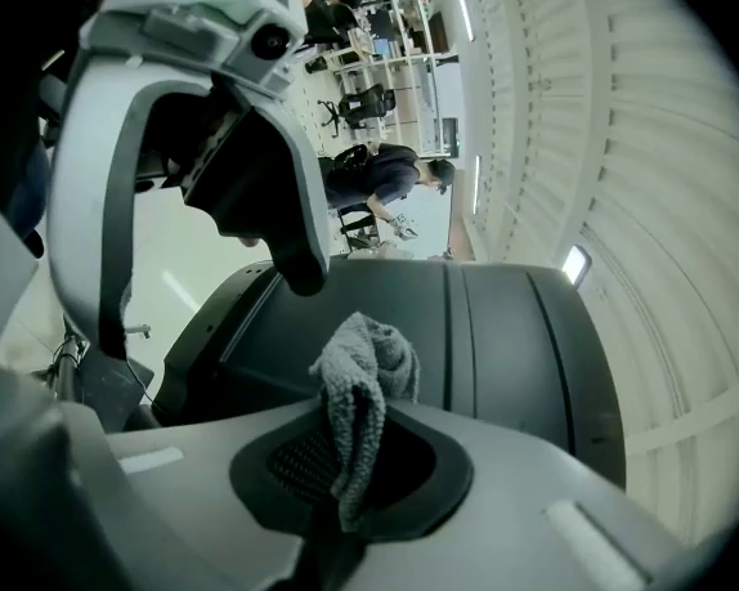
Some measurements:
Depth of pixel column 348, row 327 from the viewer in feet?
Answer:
0.4 ft
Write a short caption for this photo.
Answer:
A wide-angle wrist camera view of a gripper and a crumpled grey cloth, with a large workspace behind.
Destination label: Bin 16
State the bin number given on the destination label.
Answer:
Bin 16
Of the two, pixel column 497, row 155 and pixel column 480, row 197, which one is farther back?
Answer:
pixel column 480, row 197
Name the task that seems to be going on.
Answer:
Handling a cloth with a gripper
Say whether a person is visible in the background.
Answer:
Yes, a person is visible.
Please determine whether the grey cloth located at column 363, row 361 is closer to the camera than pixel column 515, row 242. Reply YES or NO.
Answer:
YES
